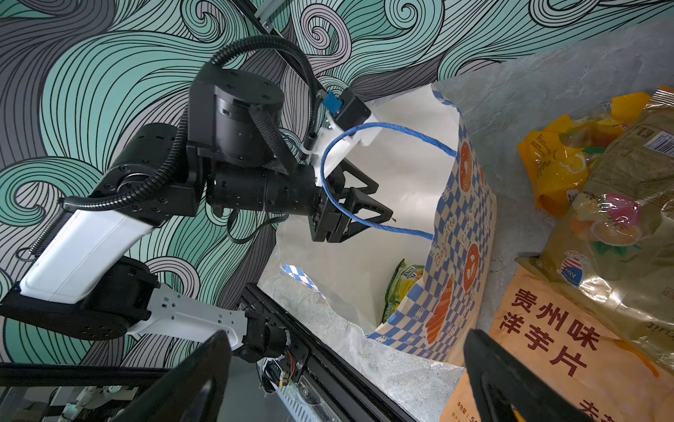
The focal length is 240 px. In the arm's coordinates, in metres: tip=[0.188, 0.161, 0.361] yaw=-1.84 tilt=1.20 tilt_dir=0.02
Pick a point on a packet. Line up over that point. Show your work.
Packet: pixel (605, 261)
Going straight down, the gripper lands at: (501, 378)
Gap right in the picture ≈ 0.149 m
Gap up in the picture ≈ 0.093 m
Picture right, in the arm's axes = (cos(yaw), sin(yaw)) = (cos(-1.84), sin(-1.84)) = (-0.266, -0.964)
Picture up, in the arm's axes = (-sin(yaw), cos(yaw)) = (0.964, -0.266)
Move = gap right × picture right + gap up × picture up = 0.149 × (-0.266, -0.964) + 0.093 × (0.964, -0.266) = (0.050, -0.168) m
Target = tip + move = (0.188, 0.161) + (0.050, -0.168) = (0.238, -0.007) m
Distance to move = √(0.050² + (-0.168)²) = 0.175 m
Lined up already (within 0.02 m)? 0.175 ≥ 0.02, so no
